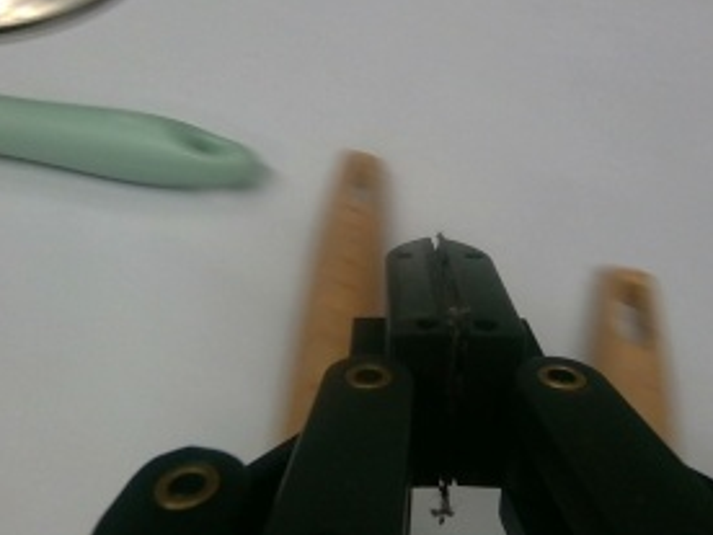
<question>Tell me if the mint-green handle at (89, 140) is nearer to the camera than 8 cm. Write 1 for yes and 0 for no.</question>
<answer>0</answer>
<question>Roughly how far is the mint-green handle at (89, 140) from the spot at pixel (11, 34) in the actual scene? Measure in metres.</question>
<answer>About 0.109 m.</answer>
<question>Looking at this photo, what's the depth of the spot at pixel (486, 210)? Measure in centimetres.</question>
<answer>About 19.7 cm.</answer>
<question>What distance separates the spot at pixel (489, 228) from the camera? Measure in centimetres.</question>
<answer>About 19.3 cm.</answer>
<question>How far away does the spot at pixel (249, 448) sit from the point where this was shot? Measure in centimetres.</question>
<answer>About 16.0 cm.</answer>
